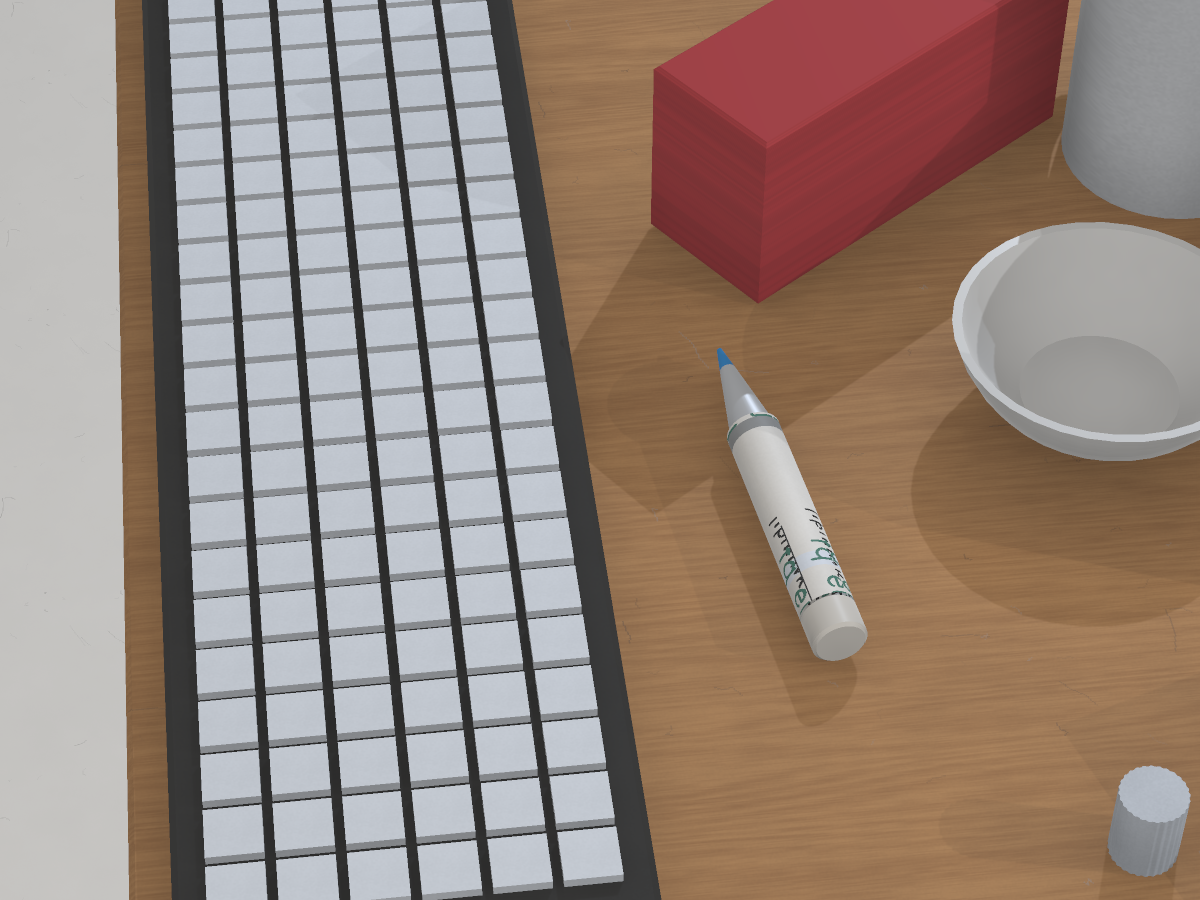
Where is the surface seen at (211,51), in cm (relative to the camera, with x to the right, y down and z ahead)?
(-13.4, -13.7, 106.1)

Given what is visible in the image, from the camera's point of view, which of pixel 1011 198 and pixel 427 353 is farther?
pixel 1011 198

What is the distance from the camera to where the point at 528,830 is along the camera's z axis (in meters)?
0.835

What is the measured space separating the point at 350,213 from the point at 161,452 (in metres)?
0.119

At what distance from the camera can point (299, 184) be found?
101.3cm

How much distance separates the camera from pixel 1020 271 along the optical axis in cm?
97.6

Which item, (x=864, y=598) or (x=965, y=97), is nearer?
(x=864, y=598)

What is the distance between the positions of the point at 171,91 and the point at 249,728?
283mm

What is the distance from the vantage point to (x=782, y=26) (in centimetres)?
98.8

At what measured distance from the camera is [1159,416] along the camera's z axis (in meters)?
0.958

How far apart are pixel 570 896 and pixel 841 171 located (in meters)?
0.280

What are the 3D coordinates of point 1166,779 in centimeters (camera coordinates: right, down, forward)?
(15.4, 8.9, 83.5)

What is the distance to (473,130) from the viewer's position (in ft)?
3.385

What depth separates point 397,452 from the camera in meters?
0.929

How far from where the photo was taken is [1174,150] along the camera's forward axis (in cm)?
100.6

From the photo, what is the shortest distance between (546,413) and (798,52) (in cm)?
14.5

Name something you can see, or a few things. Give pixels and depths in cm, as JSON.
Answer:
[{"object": "cap", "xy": [1148, 820], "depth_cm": 82.5}, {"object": "block", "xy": [837, 122], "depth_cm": 96.9}]
